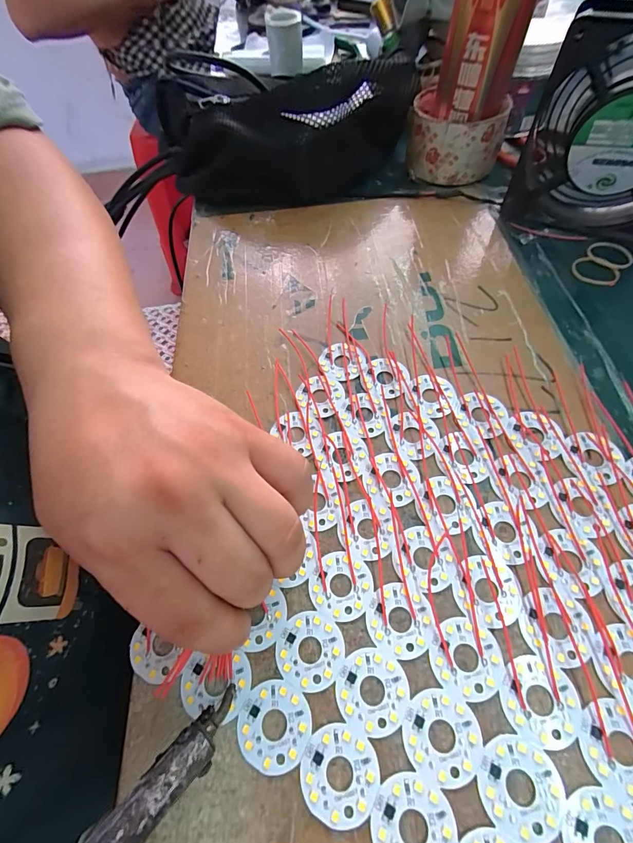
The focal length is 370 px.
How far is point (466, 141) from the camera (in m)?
0.317
